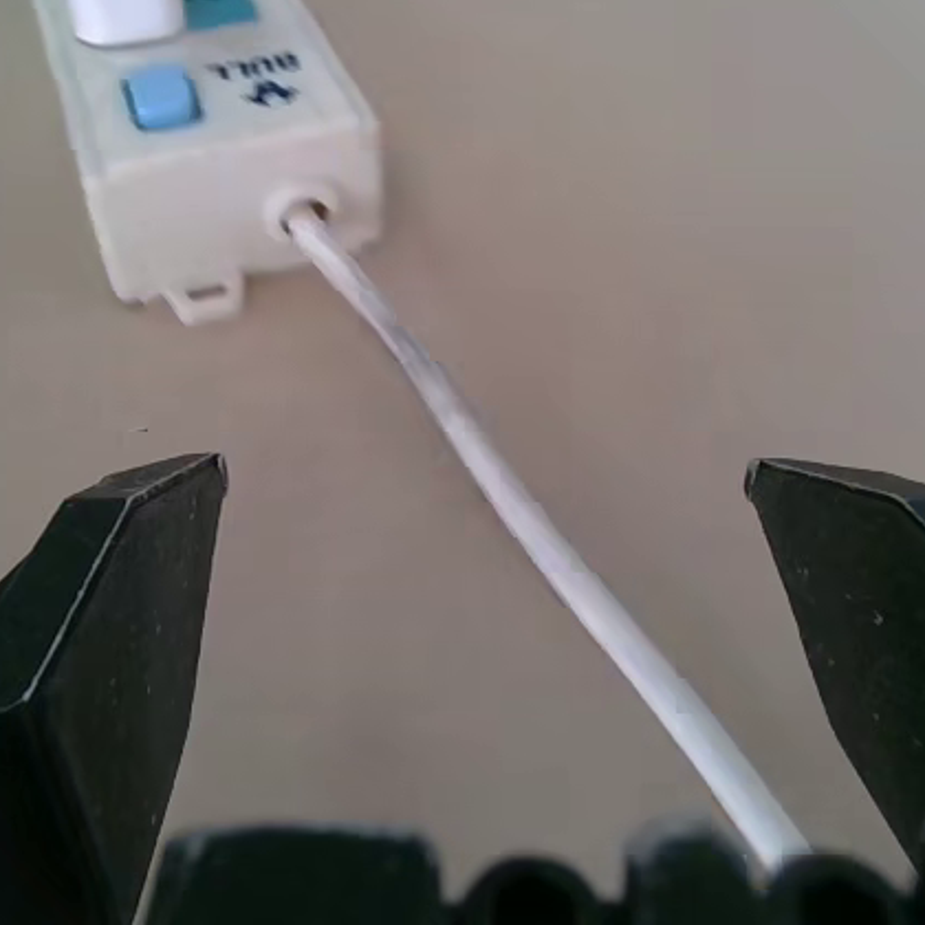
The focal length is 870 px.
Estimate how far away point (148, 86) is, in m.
0.175
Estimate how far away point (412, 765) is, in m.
0.121
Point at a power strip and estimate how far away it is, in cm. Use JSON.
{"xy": [216, 126], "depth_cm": 17.6}
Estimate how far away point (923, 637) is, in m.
0.072
